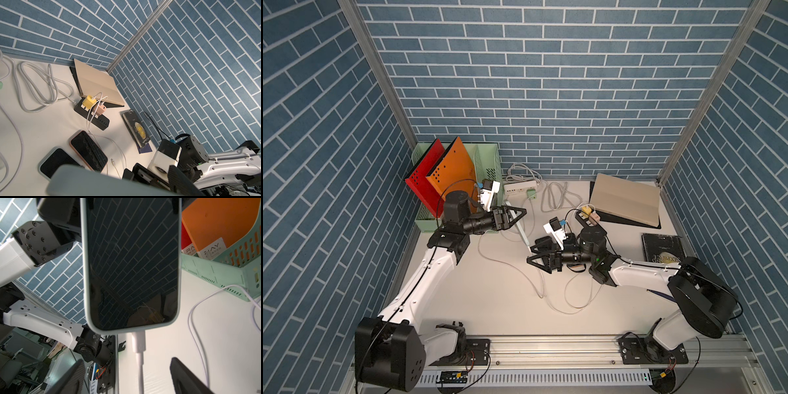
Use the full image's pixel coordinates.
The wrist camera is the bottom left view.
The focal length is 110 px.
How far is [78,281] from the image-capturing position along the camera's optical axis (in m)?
0.548

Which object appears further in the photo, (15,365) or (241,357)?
(15,365)

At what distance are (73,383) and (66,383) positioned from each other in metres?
0.010

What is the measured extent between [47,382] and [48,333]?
47.8 cm

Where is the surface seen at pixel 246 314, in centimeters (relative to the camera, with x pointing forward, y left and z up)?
(25.2, -24.9, -3.7)

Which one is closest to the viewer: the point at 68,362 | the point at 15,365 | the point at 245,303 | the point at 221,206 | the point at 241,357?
the point at 241,357

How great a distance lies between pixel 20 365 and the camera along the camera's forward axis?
1.597 meters

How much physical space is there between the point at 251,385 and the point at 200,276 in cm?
29.3

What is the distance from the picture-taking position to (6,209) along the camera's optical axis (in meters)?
0.413

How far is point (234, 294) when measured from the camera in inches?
11.56

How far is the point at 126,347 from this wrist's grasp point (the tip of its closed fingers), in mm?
320

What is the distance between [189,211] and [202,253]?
0.115 m

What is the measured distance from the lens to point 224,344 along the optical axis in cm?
23.7

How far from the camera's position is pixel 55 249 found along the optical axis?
173mm

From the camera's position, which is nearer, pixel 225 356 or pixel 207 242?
pixel 225 356

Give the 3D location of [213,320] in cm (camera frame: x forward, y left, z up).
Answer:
(28.2, -20.3, -5.7)

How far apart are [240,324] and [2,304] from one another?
0.538 metres

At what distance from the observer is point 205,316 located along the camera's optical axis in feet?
0.981

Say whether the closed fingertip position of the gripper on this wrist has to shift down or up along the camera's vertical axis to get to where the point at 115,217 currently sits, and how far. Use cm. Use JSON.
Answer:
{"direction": "up", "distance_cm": 9.6}

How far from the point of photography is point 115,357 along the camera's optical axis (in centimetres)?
38.5

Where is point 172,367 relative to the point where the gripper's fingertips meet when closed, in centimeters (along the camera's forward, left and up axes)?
(-0.4, -3.9, -0.1)

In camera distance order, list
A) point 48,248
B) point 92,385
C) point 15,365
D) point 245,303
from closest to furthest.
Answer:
point 48,248 < point 245,303 < point 92,385 < point 15,365

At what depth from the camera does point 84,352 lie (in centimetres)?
31.3

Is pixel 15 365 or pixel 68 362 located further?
pixel 15 365

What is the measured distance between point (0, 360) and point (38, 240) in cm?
242.0

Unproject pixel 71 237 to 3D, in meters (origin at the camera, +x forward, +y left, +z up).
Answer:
(0.181, 0.101, 0.092)

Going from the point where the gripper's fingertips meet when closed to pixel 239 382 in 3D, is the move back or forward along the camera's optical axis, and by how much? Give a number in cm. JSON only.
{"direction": "forward", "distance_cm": 9.6}
